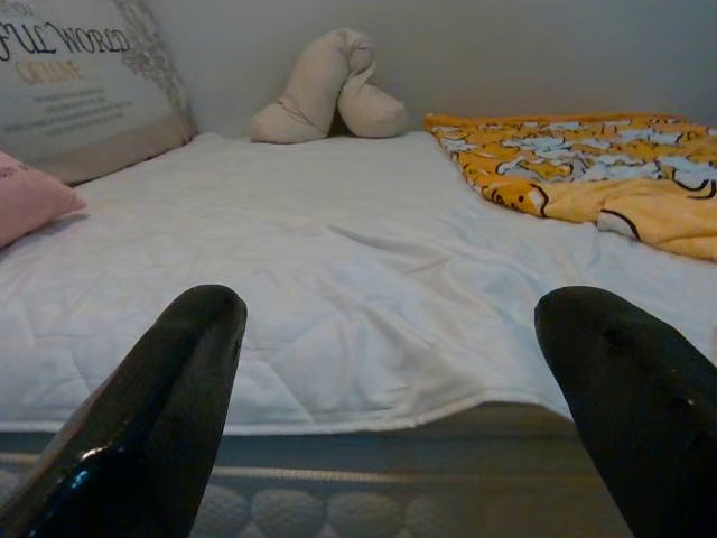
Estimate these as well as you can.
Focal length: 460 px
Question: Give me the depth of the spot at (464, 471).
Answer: ~0.351 metres

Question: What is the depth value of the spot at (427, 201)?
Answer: ~0.739 metres

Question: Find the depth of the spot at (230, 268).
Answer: ~0.533 metres

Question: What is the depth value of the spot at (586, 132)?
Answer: ~1.226 metres

